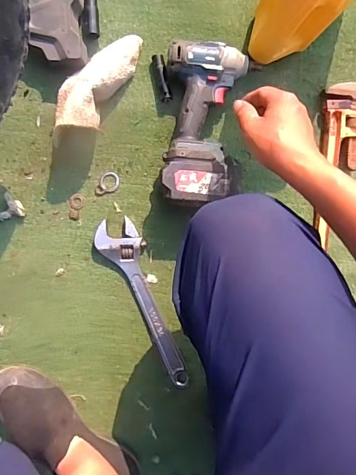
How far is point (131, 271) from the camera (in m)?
0.60
